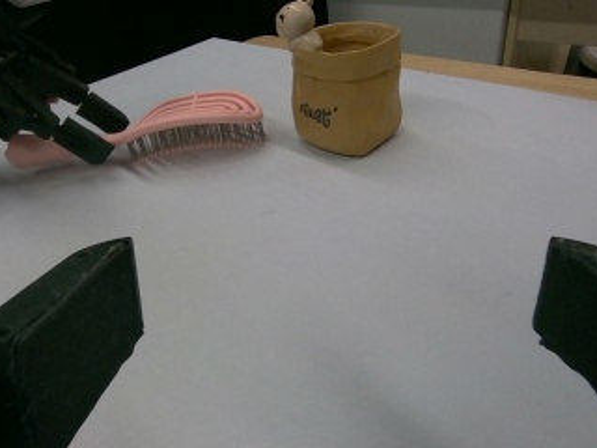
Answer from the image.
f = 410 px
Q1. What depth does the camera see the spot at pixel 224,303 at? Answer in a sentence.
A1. The spot at pixel 224,303 has a depth from the camera of 21.0 centimeters.

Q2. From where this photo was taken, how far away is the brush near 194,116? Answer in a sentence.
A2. The camera sees the brush near 194,116 at a depth of 32.6 centimeters.

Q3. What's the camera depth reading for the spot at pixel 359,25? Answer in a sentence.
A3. From where the picture was taken, the spot at pixel 359,25 is about 30.6 centimeters away.

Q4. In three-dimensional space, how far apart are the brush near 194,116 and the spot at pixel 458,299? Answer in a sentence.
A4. The real-world distance between the brush near 194,116 and the spot at pixel 458,299 is approximately 24.2 centimeters.

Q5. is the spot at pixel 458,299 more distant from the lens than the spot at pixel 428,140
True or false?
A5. false

